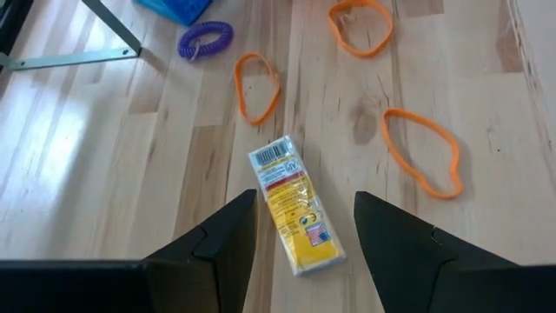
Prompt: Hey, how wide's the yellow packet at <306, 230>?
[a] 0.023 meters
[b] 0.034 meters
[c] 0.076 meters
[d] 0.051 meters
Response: [b] 0.034 meters

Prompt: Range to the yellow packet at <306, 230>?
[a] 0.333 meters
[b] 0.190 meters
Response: [b] 0.190 meters

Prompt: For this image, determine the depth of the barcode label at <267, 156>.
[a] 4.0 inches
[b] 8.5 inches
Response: [b] 8.5 inches

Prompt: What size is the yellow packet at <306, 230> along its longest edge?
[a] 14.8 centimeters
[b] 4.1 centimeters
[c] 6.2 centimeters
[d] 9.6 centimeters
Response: [d] 9.6 centimeters

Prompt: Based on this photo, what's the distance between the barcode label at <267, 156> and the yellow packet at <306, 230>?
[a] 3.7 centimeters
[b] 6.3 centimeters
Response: [b] 6.3 centimeters

